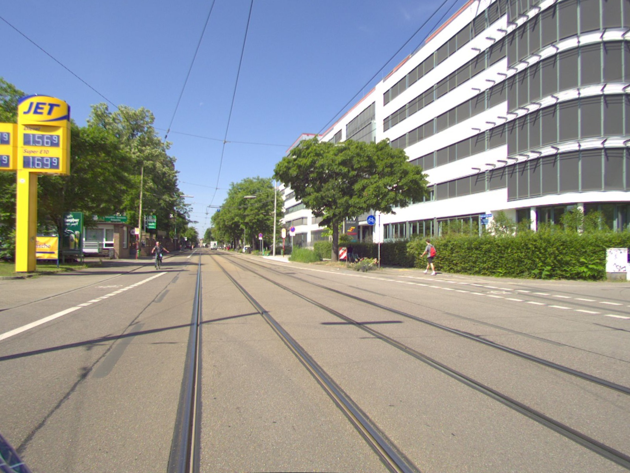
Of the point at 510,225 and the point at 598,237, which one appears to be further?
the point at 510,225

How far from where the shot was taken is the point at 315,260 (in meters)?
33.7

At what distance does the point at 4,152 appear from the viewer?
17.0m

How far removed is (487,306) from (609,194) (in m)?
18.9

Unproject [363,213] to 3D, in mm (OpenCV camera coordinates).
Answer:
(2949, -1395, 24233)

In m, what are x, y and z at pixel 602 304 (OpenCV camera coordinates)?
(7.65, 1.78, 10.87)

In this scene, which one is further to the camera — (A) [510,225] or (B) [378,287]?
(A) [510,225]

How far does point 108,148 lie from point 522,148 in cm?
2830

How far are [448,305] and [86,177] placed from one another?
27369 millimetres

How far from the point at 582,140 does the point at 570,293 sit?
15.5 m

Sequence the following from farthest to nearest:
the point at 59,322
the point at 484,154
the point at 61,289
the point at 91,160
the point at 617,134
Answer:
the point at 484,154 → the point at 91,160 → the point at 617,134 → the point at 61,289 → the point at 59,322

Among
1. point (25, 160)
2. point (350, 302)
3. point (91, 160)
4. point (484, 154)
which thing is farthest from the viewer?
point (484, 154)

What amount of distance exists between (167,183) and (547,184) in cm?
6597

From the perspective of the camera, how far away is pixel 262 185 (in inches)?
2681

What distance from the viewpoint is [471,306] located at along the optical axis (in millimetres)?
10321

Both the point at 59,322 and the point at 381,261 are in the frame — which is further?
the point at 381,261

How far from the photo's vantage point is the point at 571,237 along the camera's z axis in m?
17.6

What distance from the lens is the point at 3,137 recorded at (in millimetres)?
17067

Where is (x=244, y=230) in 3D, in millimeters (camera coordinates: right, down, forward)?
(-13750, -1053, 75772)

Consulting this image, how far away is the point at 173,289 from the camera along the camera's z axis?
1359cm

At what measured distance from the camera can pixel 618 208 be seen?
2458 centimetres

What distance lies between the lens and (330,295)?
41.1 feet

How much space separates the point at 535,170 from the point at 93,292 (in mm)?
26573
